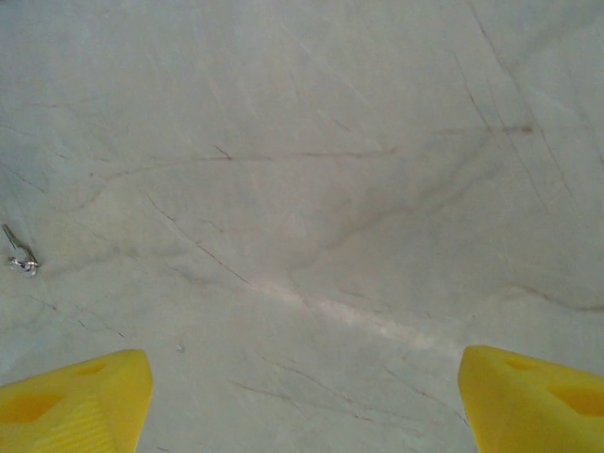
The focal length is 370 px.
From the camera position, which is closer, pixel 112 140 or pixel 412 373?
pixel 412 373

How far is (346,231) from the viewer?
127 millimetres

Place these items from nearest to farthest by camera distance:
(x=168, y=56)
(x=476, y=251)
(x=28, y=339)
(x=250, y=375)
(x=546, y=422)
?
(x=546, y=422), (x=476, y=251), (x=168, y=56), (x=250, y=375), (x=28, y=339)

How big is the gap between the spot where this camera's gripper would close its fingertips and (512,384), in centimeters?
4.6

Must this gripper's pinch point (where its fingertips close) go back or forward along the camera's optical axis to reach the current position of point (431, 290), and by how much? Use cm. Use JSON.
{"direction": "forward", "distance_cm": 2.7}

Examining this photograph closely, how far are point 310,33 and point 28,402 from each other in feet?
0.391

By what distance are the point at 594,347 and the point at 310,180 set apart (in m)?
0.098

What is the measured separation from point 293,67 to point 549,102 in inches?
2.93

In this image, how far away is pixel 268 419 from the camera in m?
0.161

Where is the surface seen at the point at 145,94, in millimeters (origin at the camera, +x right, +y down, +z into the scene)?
(-61, -53, 147)

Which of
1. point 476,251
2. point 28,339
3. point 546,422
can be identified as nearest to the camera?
point 546,422

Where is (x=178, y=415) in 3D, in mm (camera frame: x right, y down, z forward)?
(-60, 94, 185)

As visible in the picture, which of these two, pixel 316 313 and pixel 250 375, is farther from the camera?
pixel 250 375

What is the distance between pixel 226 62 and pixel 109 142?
0.225ft

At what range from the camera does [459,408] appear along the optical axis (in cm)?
12.5

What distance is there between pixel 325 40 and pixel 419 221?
0.064 m

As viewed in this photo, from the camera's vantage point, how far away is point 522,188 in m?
0.103

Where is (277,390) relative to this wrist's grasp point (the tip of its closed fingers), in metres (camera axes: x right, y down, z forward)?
(-0.010, 0.033, 0.062)

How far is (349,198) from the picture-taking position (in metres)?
0.123

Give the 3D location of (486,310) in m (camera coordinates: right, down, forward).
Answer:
(0.059, 0.025, 0.114)

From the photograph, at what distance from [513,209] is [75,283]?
0.664ft

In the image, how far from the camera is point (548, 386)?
0.069 meters

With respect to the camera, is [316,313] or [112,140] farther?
[112,140]

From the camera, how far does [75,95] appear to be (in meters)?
0.163

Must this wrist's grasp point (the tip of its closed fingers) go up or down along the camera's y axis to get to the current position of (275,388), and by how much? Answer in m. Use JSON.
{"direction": "down", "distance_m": 0.033}

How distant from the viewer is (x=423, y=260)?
4.67 inches

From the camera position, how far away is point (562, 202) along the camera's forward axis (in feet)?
0.328
